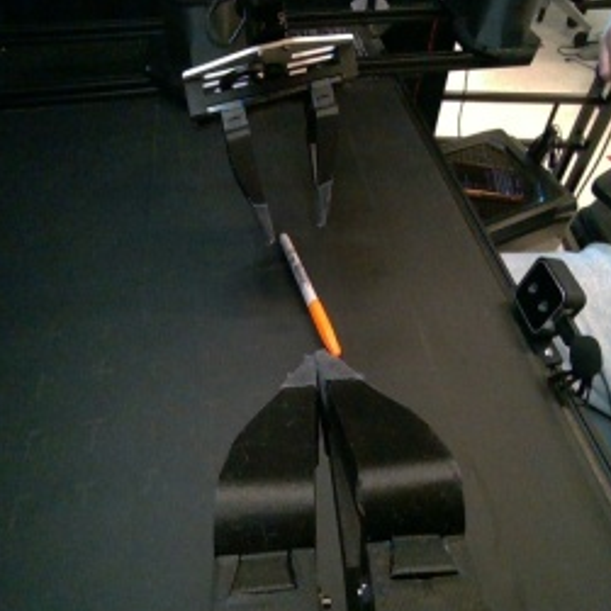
pixel (480, 439) or pixel (427, 295) in front = pixel (480, 439)
dist pixel (215, 93) to pixel (144, 283) (cm) = 17.8
range pixel (166, 324) to pixel (137, 212) (cm) = 14.8
